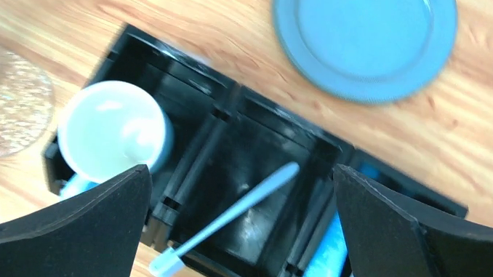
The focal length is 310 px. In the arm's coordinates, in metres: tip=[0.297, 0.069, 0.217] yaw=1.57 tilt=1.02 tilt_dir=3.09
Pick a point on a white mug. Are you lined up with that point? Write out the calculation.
White mug: at (113, 128)
Where the gripper would land, going straight down: (225, 177)
Error right in the image ≈ -0.092 m
Error up in the image ≈ 0.039 m
Image right, in the arm's axes = (cos(yaw), sin(yaw)) = (cos(1.57), sin(1.57)) = (0.001, 1.000)
Image up, in the arm's axes = (-sin(yaw), cos(yaw)) = (-1.000, 0.001)
Move = error right × image right + error up × image up = -0.092 × (0.001, 1.000) + 0.039 × (-1.000, 0.001) = (-0.039, -0.092) m
Goal = tip + move = (0.297, 0.069) + (-0.039, -0.092) = (0.258, -0.023) m
Length of the move = √((-0.039)² + (-0.092)²) = 0.100 m
Lined up (within 0.02 m)? 0.100 ≥ 0.02, so no
